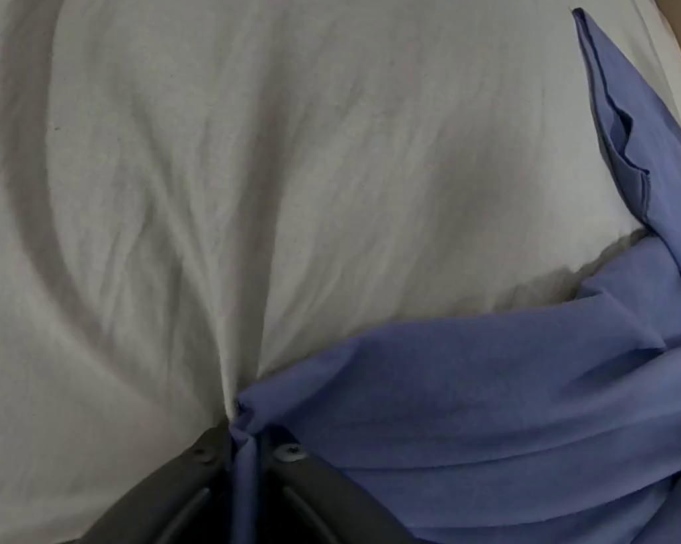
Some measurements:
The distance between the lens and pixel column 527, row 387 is 12 cm.
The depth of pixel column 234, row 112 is 9 cm.
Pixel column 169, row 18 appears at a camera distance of 9 cm.
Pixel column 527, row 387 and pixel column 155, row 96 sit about 14 cm from each other.
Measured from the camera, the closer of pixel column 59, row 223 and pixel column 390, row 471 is pixel column 59, row 223.
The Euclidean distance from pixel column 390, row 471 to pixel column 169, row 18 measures 16 cm.
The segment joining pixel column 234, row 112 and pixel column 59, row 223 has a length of 5 cm.
